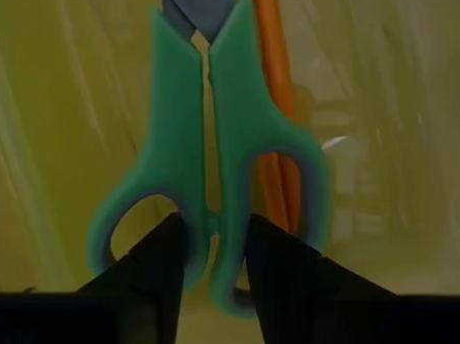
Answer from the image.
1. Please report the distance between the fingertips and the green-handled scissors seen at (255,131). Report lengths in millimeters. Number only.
36
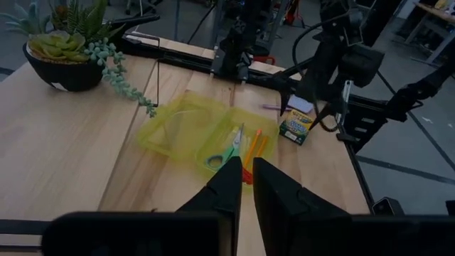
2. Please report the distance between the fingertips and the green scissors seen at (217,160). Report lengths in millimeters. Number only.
400
